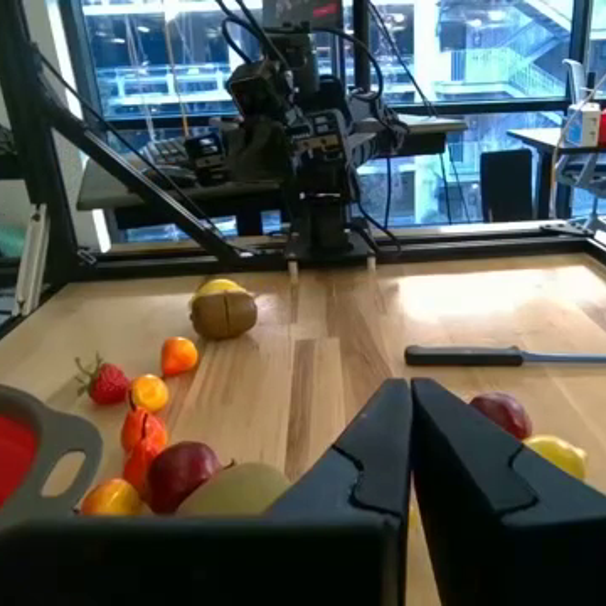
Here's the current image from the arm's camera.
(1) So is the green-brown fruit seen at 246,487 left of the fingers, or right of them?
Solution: left
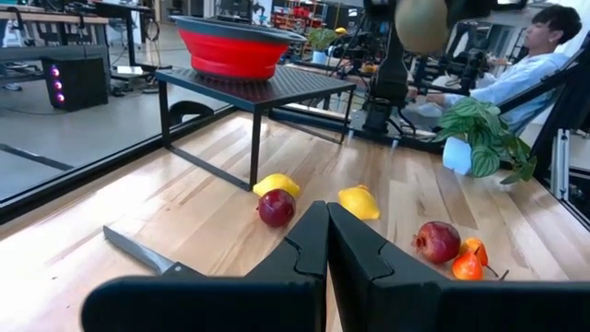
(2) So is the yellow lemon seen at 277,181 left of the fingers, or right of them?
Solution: left
